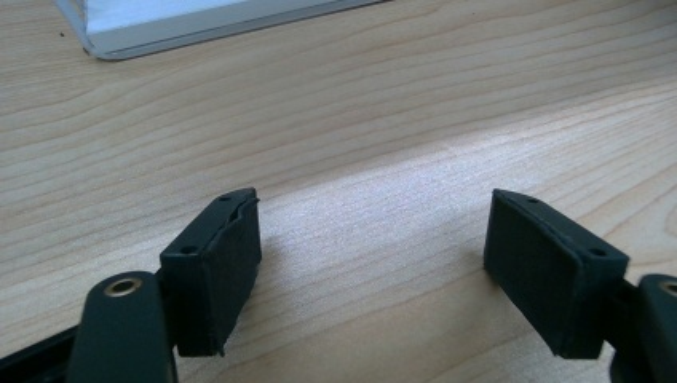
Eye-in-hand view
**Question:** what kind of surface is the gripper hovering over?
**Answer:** a light wood-grain tabletop

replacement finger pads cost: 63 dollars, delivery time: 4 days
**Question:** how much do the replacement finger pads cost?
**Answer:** the replacement finger pads cost 63 dollars.

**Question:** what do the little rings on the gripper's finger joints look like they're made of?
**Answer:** they look like brass or some other gold-toned metal.

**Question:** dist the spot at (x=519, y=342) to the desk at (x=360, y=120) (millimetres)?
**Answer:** 88 millimetres

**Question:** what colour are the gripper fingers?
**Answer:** black, or very dark

